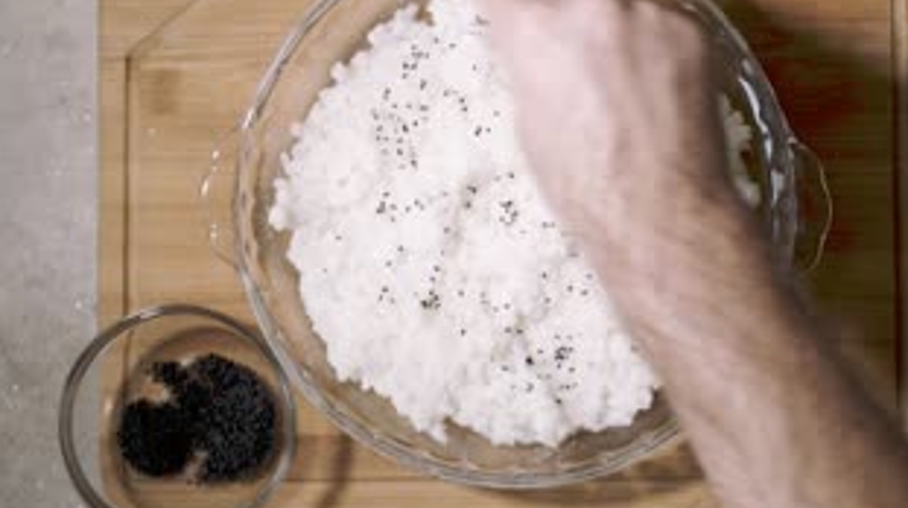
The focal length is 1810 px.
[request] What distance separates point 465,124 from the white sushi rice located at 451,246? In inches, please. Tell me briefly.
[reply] roughly 2.0 in
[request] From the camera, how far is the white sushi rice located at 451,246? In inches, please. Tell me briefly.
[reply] Around 29.7 in.
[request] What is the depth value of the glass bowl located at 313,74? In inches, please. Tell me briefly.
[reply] Around 31.7 in.
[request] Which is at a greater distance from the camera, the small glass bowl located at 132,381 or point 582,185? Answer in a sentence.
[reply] It's the small glass bowl located at 132,381.
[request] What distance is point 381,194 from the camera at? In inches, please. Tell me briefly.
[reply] Roughly 30.1 in.
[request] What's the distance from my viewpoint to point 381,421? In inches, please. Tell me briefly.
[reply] Maybe 31.3 in.
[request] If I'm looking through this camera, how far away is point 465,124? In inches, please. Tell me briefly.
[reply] Depth: 29.7 in.
